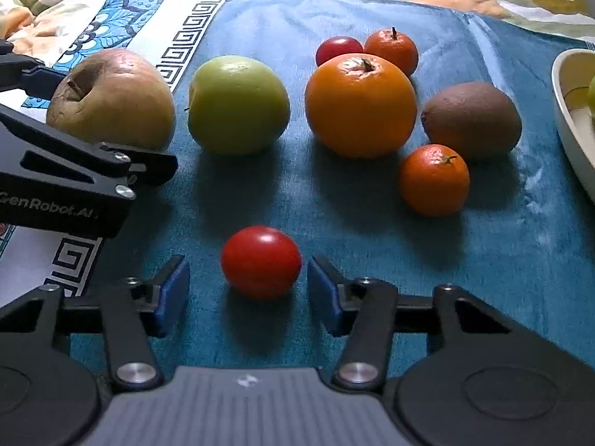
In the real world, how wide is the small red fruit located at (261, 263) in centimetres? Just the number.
3.3

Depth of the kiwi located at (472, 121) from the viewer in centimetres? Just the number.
17.7

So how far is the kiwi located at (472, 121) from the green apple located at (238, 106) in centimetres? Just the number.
12.6

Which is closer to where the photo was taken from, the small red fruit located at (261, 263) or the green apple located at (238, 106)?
small red fruit

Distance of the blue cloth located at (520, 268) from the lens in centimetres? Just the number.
15.0

